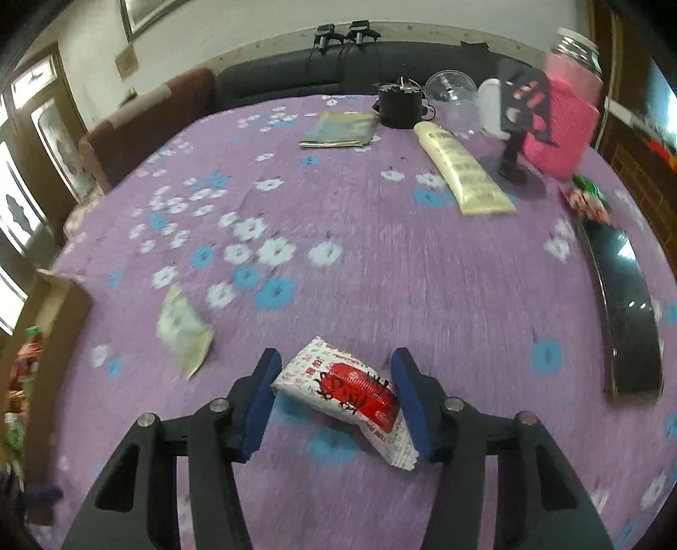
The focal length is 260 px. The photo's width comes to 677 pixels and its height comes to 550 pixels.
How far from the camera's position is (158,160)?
363 mm

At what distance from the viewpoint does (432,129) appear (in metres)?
0.22

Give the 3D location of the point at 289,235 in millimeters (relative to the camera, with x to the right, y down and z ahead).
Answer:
(-34, -37, 183)

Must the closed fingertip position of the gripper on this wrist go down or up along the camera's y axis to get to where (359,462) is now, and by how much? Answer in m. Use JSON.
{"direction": "down", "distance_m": 0.043}

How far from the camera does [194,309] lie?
156mm

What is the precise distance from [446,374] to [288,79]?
141.0cm

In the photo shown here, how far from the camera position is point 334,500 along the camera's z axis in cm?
8.8

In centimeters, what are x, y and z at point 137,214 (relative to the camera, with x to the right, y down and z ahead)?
(-25.8, -9.4, 25.4)

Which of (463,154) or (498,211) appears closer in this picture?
(498,211)

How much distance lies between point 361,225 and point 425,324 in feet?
0.28

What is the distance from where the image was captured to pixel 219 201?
0.23 metres

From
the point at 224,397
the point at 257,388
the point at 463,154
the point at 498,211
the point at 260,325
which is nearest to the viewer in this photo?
the point at 257,388

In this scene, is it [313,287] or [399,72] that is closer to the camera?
[313,287]

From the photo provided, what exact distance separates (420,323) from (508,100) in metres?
0.22

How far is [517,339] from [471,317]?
0.101 ft

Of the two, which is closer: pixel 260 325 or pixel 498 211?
pixel 260 325

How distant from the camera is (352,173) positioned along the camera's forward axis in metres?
0.22

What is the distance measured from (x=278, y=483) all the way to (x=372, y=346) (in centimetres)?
8.5

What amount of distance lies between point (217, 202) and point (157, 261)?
0.267 feet

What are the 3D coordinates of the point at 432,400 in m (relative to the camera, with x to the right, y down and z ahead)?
(0.032, 0.039, 0.078)

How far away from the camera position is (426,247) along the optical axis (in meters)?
0.16

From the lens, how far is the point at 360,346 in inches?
5.15

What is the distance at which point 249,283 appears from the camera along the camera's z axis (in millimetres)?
162

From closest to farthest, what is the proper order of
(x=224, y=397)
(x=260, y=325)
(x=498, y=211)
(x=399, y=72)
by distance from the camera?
(x=224, y=397) → (x=260, y=325) → (x=498, y=211) → (x=399, y=72)

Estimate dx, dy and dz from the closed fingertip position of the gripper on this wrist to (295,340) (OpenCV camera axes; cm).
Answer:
(-2.3, -0.7, 0.8)

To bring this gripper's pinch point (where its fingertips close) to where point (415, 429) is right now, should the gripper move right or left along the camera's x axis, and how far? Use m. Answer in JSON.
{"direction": "right", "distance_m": 0.025}

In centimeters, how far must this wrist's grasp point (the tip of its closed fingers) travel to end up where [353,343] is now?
1.1
